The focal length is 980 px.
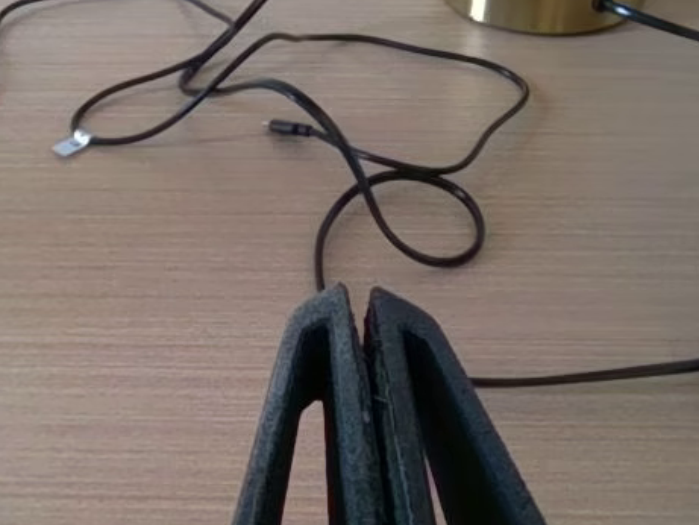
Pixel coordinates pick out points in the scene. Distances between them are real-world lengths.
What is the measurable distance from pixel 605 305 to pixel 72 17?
1.148ft

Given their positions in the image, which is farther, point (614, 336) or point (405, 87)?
point (405, 87)

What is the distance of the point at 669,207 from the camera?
460 mm

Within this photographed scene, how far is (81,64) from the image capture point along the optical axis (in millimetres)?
535

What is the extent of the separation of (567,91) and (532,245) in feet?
0.41

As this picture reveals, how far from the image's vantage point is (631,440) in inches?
14.11

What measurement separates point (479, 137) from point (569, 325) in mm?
130

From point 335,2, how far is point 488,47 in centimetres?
9.8

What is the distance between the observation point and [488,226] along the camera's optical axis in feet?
1.46

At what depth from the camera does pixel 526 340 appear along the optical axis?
394mm

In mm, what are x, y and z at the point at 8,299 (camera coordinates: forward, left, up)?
(398, 142, -15)

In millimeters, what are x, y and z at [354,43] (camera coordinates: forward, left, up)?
(559, -2, 121)

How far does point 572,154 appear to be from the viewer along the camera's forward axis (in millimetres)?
487

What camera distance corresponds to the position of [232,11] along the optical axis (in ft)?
1.91

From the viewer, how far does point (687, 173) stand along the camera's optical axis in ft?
1.57

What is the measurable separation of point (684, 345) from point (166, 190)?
23.6 cm

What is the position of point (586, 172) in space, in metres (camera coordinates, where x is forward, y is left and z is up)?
(0.477, -0.111, 0.041)

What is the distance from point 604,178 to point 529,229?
54 millimetres

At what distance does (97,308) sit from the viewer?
0.40 metres
